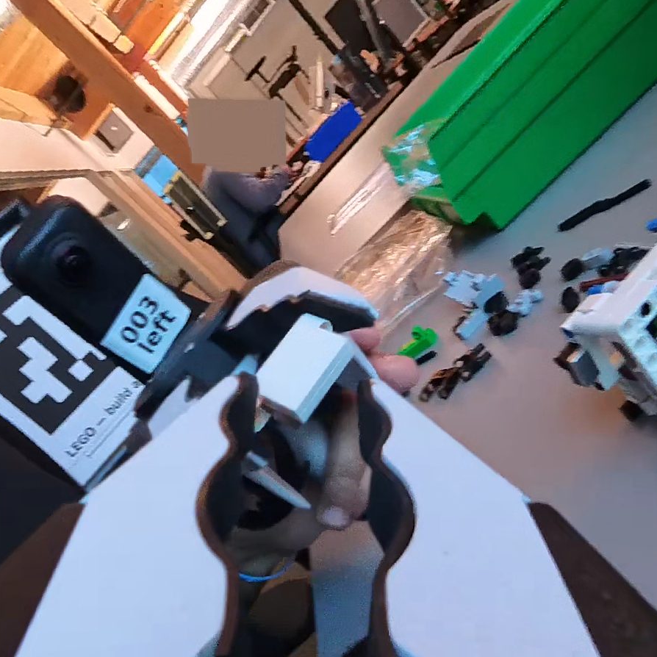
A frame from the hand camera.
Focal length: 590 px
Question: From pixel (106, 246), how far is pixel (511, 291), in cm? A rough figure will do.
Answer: 29 cm

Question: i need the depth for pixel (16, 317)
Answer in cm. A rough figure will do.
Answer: 70 cm

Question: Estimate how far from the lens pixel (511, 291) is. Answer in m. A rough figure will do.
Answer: 0.44 m

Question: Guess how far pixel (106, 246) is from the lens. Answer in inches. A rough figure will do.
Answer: 11 in

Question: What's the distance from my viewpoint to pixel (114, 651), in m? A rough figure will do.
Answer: 0.06 m

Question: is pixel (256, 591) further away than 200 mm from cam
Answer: yep

